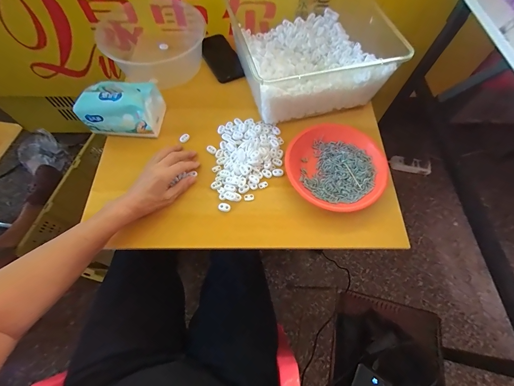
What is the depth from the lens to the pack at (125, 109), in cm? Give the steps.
Edge pixels: (73, 104), (165, 110)
True size across the view ≈ 19.4 cm
Size in the image = √((165 - 73)² + (110 - 104)²) = 92 px
Focal length ≈ 250 px
Depth = focal length · true size / size in the image = 250 · 19.4 / 92 = 52.7 cm
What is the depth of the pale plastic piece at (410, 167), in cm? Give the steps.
Edge pixels: (388, 162), (431, 168)
True size across the view ≈ 19.4 cm
Size in the image = √((431 - 388)² + (168 - 162)²) = 43 px
Depth = focal length · true size / size in the image = 250 · 19.4 / 43 = 112.8 cm
